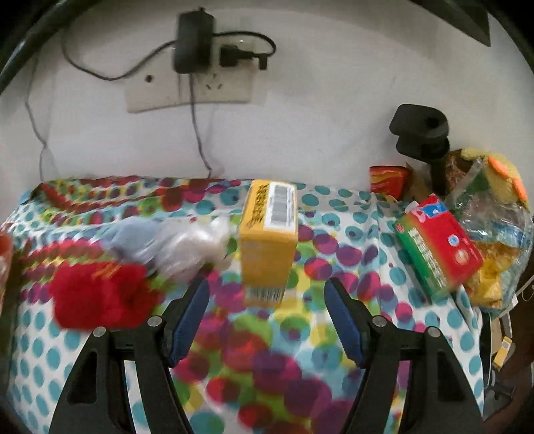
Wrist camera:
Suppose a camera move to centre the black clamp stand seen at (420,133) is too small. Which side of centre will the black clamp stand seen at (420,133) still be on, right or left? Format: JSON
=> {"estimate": "right"}
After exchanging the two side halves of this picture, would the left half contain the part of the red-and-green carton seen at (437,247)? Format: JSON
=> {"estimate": "yes"}
